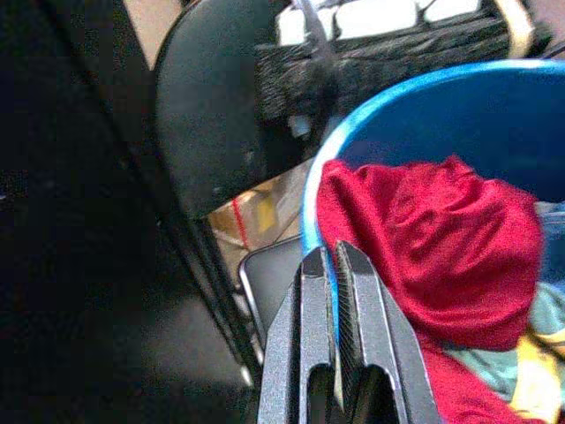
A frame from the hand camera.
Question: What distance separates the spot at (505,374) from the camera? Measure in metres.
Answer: 0.24

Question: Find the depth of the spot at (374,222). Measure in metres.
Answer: 0.20

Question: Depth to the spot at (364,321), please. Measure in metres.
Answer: 0.08

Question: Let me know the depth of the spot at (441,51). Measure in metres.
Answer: 0.30

